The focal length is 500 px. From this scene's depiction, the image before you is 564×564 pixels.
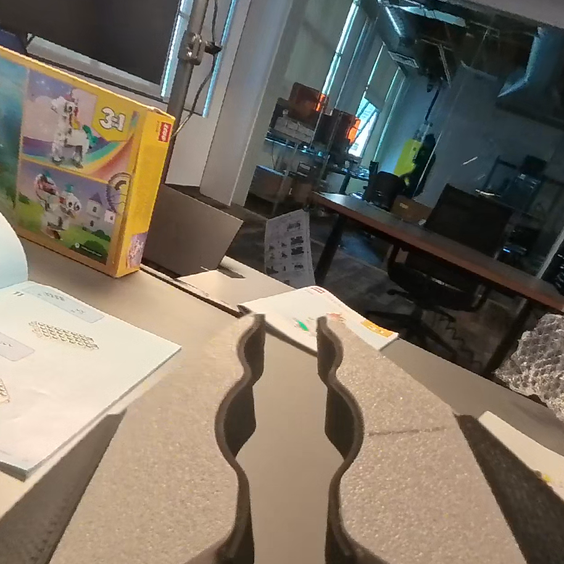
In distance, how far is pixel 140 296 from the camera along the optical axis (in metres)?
0.43

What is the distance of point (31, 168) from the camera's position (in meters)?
0.45

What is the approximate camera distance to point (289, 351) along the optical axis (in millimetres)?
430

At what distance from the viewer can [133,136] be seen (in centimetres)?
42.3

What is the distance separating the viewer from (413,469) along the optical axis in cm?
7.8

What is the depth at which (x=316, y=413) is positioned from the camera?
341 millimetres

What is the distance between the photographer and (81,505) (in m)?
0.07

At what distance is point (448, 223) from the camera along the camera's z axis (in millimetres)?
3193
